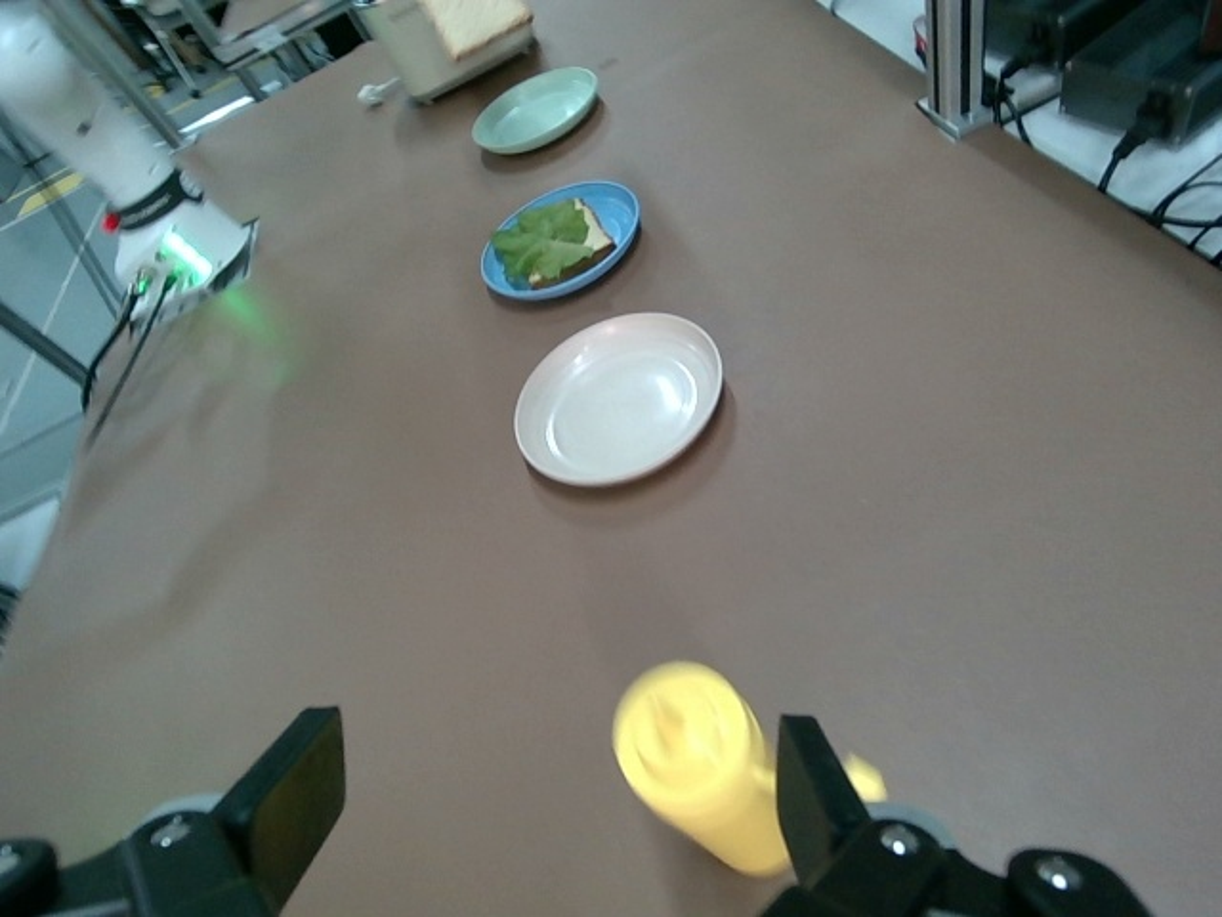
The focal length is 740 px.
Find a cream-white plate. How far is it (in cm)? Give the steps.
Pixel: (625, 392)
Edge pixels: (517, 434), (721, 365)
Span in pixels = sqrt((721 - 517)^2 + (434 - 365)^2) = 215 px
Physical span ≈ 19.6 cm
Distance = focal length * physical span / span in pixels = 740 * 19.6 / 215 = 67.5 cm
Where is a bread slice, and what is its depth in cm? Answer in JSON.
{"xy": [600, 243], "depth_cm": 82.6}
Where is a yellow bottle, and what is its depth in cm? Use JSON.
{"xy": [694, 753], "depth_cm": 30.4}
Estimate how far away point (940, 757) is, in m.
0.42
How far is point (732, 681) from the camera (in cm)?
49.5
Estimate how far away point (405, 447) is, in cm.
76.5
